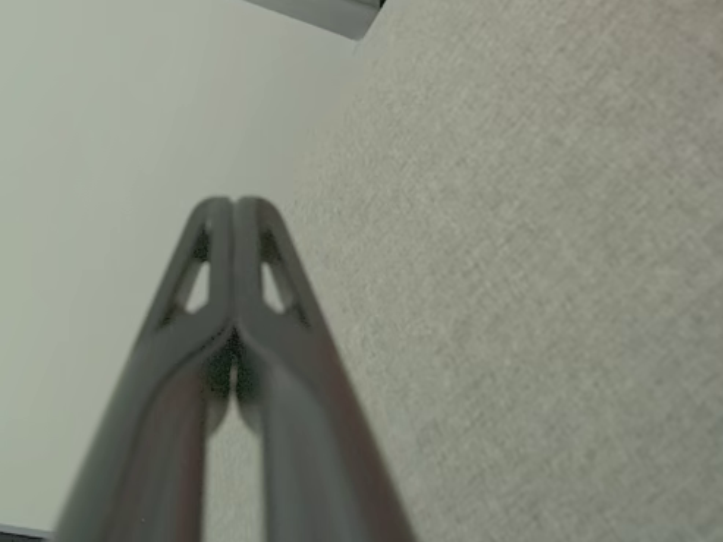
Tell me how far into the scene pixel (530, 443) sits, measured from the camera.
Depth: 19.9 centimeters.

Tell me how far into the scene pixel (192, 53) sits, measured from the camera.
Depth: 67.4 centimeters.

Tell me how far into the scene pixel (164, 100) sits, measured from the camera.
Depth: 69.9 centimeters.

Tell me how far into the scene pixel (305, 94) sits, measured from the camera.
Depth: 72.6 centimeters.

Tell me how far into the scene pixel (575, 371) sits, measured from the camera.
Depth: 19.1 centimeters.

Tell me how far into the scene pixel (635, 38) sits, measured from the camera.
Depth: 19.6 centimeters.

